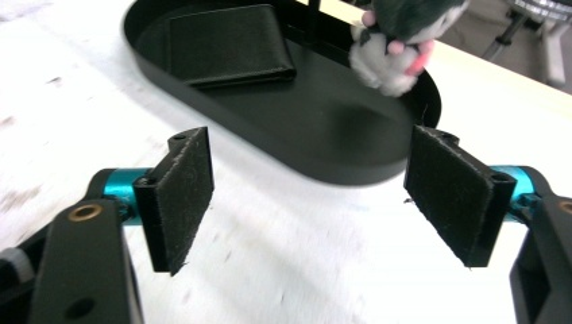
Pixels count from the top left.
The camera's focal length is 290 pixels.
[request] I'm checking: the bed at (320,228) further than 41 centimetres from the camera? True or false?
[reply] The camera can't see the bed from here.
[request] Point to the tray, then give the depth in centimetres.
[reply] (337,170), 19.8 centimetres
